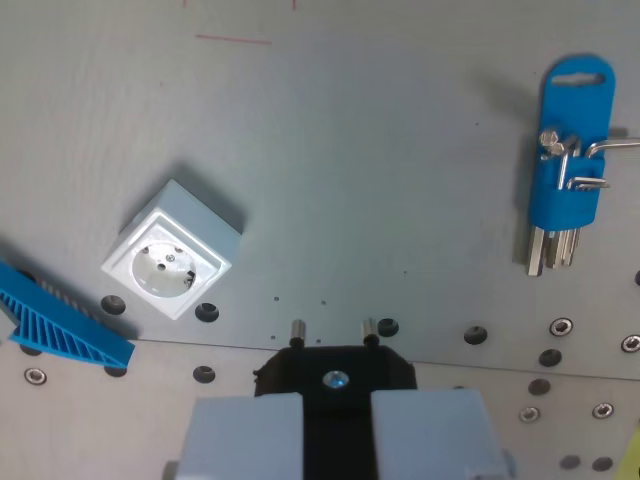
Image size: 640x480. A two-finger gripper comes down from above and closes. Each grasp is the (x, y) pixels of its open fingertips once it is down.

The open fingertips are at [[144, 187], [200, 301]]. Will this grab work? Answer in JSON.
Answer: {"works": true}

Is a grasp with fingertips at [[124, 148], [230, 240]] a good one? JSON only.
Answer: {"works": false, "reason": "finger_hits_object"}

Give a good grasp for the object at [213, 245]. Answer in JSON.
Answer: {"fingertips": [[123, 209], [221, 282]]}

